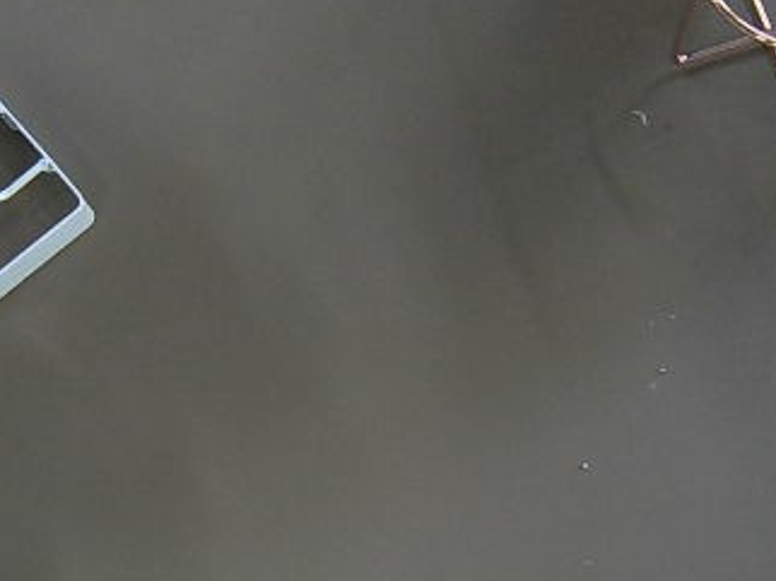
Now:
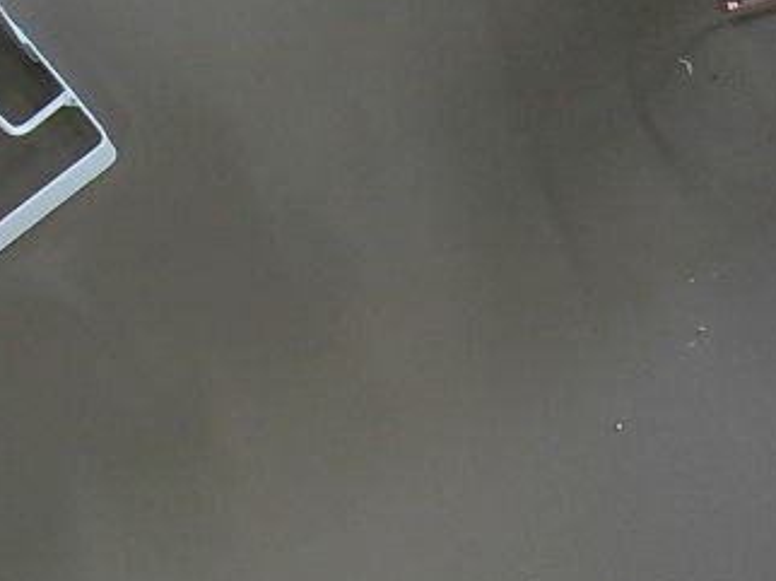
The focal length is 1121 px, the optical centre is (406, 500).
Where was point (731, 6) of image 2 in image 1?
[681, 59]
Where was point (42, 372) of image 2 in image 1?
[26, 428]
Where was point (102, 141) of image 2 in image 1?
[80, 204]
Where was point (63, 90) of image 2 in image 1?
[41, 157]
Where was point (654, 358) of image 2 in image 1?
[616, 399]
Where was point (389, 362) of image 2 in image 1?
[360, 410]
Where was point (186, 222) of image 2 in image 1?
[162, 280]
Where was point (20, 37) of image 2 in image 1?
out of view
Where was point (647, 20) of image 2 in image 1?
[601, 74]
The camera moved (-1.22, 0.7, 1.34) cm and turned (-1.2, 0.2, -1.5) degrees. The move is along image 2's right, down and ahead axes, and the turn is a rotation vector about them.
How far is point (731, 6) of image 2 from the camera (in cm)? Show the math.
Match in image 1: (681, 59)
Lens distortion: small
With the camera's turn undone = (681, 59) rotated by (1.2, -0.2, 1.5) degrees = (691, 39)
Shift in x = 691 - 731 = -40 px
Pixels from centre = 691 - 406 = 285 px
Depth = (focal length * move right - pixels from centre * move ahead) / shift = (1121 * (-1.22) - 285 * 1.34) / (-40) = (-1367.62 - 381.9) / (-40) = -1749.52 / (-40) = 43.7 cm
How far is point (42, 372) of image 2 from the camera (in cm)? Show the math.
Match in image 1: (26, 428)
Lens distortion: small
With the camera's turn undone = (26, 428) rotated by (1.2, -0.2, 1.5) degrees = (23, 394)
Shift in y = 394 - 372 = 22 px
Pixels from centre = 394 - 500 = -106 px
Depth = (focal length * move down - pixels from centre * move ahead) / shift = (1121 * 0.7 - (-106) * 1.34) / 22 = (784.7 - (-142.04)) / 22 = 926.74 / 22 = 42.1 cm
